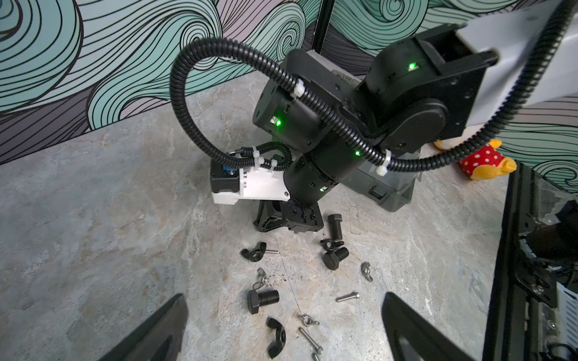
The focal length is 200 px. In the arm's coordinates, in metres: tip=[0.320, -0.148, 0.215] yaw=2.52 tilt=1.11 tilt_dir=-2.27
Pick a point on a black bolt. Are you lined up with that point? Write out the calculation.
Black bolt: pixel (257, 300)
Spot straight below the gripper: (261, 326)
Error right in the image ≈ -0.008 m
Error up in the image ≈ 0.026 m
Image right, in the arm's axes = (cos(yaw), sin(yaw)) = (cos(2.52), sin(2.52)) = (-0.813, 0.582)
Image up, in the arm's axes = (-sin(yaw), cos(yaw)) = (-0.582, -0.813)
Move = error right × image right + error up × image up = -0.008 × (-0.813, 0.582) + 0.026 × (-0.582, -0.813) = (-0.009, -0.026) m
Target = tip + move = (0.320, -0.148) + (-0.009, -0.026) = (0.311, -0.174) m
Length of the move = √((-0.009)² + (-0.026)²) = 0.028 m
Lined up (within 0.02 m)? 0.028 ≥ 0.02, so no
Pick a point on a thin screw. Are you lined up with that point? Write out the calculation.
Thin screw: pixel (354, 295)
Spot straight below the gripper: (261, 326)
Error right in the image ≈ 0.136 m
Error up in the image ≈ 0.037 m
Image right, in the arm's axes = (cos(yaw), sin(yaw)) = (cos(2.52), sin(2.52)) = (-0.813, 0.582)
Image up, in the arm's axes = (-sin(yaw), cos(yaw)) = (-0.582, -0.813)
Move = error right × image right + error up × image up = 0.136 × (-0.813, 0.582) + 0.037 × (-0.582, -0.813) = (-0.132, 0.049) m
Target = tip + move = (0.320, -0.148) + (-0.132, 0.049) = (0.188, -0.099) m
Length of the move = √((-0.132)² + 0.049²) = 0.141 m
Lined up (within 0.02 m)? 0.141 ≥ 0.02, so no
